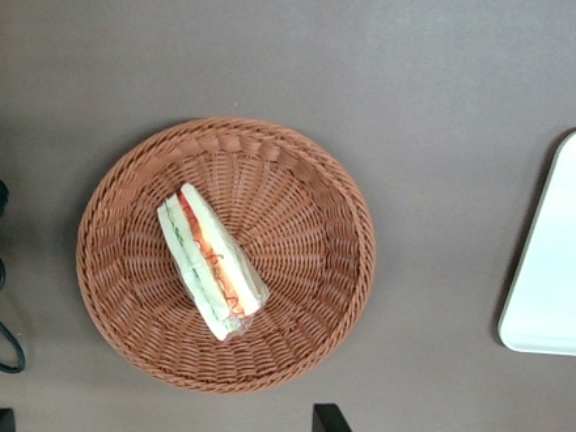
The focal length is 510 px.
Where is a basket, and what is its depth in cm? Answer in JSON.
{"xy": [227, 147], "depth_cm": 49.4}
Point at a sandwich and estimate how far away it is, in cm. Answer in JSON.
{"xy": [211, 262], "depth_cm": 46.0}
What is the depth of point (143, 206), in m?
0.518
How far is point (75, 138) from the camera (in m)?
0.503
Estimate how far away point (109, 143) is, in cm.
50.6
